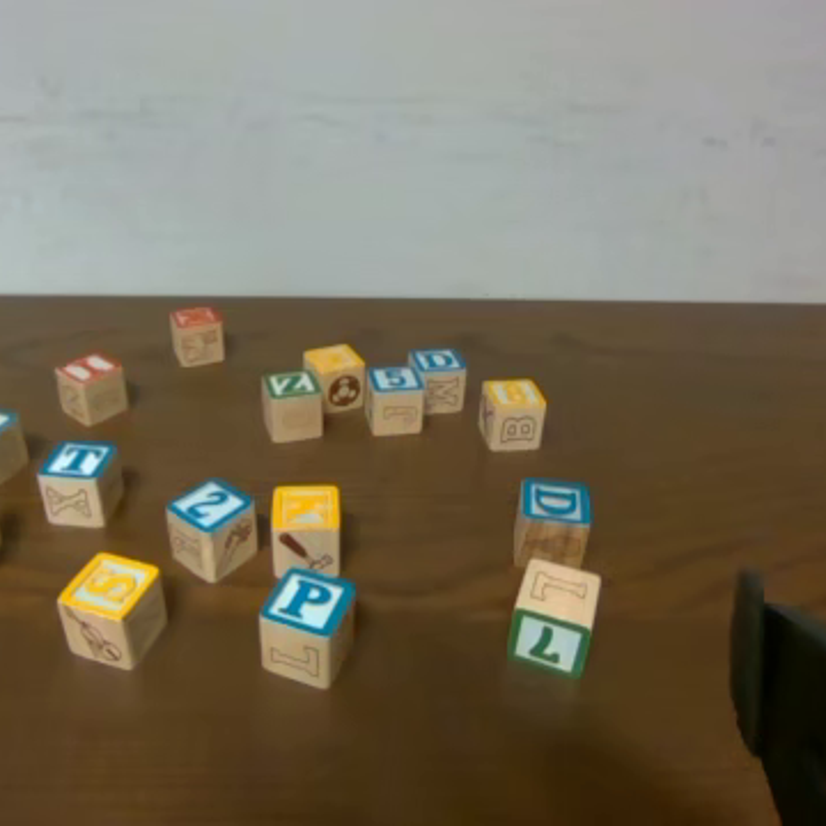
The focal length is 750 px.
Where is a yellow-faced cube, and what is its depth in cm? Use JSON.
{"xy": [510, 411], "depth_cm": 42.7}
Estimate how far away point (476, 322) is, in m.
0.594
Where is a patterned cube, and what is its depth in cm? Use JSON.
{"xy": [209, 515], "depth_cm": 33.4}
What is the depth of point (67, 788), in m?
0.256
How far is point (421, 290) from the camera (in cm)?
63.0
